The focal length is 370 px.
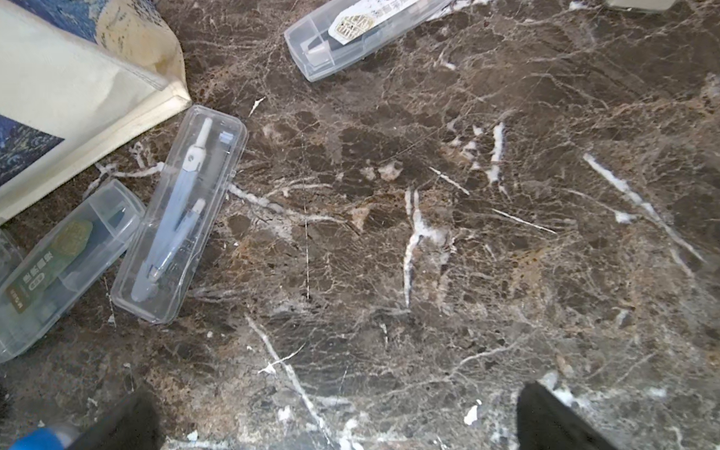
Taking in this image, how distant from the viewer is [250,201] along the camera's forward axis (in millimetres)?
258

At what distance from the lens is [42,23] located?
152mm

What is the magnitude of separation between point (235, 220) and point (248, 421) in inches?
4.79

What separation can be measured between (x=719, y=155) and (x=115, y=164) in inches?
16.14

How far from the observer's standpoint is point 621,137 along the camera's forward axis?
246 millimetres

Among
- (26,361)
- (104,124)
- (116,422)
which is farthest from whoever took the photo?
(26,361)

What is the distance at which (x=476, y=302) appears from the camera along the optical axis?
9.42 inches

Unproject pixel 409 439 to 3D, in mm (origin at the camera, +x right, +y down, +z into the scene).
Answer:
(28, 118, 232)

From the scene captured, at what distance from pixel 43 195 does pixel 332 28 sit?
245 mm

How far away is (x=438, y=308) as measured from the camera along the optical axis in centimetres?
24.0

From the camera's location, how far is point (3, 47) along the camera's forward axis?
146 millimetres

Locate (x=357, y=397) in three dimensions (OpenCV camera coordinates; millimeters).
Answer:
(-3, 98, 237)

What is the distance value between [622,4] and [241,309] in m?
0.32

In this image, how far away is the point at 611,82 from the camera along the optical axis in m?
0.25

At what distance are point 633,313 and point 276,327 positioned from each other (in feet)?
0.71

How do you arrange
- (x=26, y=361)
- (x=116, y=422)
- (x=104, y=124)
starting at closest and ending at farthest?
(x=116, y=422) → (x=104, y=124) → (x=26, y=361)

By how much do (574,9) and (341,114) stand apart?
17.6 cm

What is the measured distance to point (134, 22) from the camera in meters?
0.22

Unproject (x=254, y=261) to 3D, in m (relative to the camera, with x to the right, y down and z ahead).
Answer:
(-0.073, 0.023, 0.252)

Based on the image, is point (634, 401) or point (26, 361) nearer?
point (634, 401)

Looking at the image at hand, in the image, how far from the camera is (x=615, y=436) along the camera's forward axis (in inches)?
8.90

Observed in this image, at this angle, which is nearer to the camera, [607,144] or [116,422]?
[116,422]

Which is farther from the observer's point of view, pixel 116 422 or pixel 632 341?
pixel 632 341
